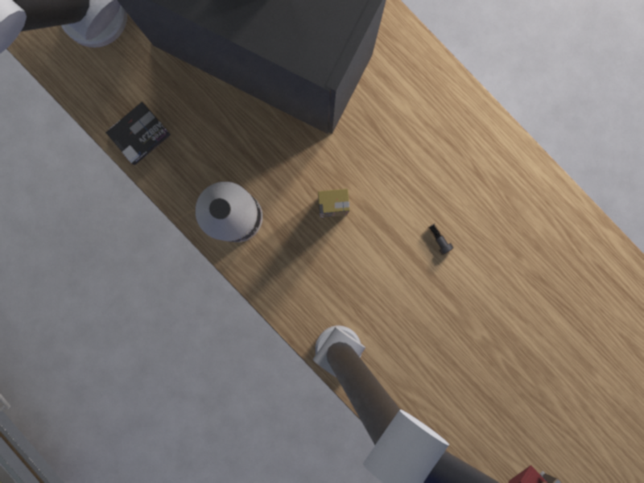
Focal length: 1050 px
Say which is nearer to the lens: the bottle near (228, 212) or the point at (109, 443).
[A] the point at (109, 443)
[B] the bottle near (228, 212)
B

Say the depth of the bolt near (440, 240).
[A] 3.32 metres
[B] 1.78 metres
B

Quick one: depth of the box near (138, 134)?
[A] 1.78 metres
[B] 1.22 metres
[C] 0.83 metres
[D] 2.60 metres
A

